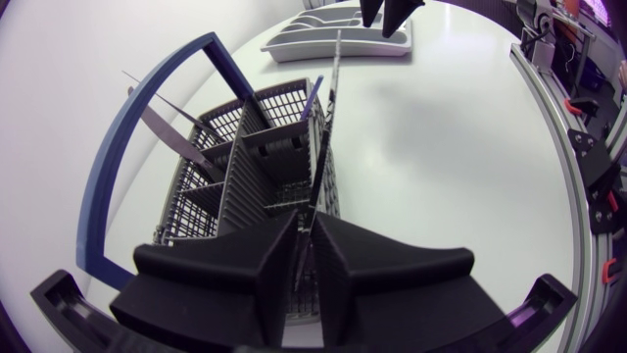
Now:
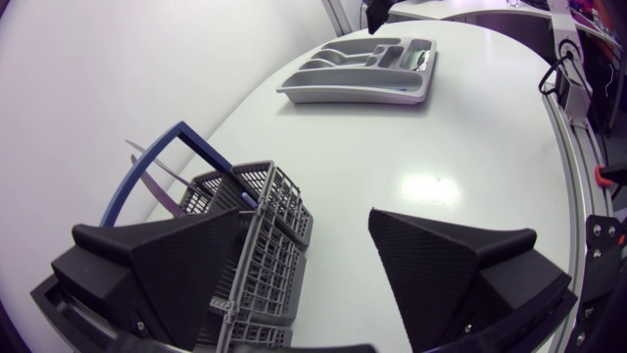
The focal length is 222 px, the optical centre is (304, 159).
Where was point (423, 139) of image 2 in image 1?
[417, 81]
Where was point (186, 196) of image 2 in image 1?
[193, 134]
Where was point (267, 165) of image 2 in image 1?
[301, 82]
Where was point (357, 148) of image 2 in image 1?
[357, 90]
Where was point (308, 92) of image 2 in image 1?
[294, 48]
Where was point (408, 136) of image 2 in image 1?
[402, 79]
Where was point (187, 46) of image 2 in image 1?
[162, 12]
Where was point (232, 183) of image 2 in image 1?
[254, 113]
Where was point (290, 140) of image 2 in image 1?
hidden
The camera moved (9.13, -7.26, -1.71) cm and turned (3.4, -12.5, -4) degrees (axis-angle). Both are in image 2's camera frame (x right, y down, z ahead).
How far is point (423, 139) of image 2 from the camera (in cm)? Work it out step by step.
Match in image 1: (417, 81)
Lens distortion: too large to triangulate
Depth ~ 31.4 cm
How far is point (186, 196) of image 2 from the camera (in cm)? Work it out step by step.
Match in image 1: (193, 134)
Lens distortion: too large to triangulate
Depth ~ 27.8 cm
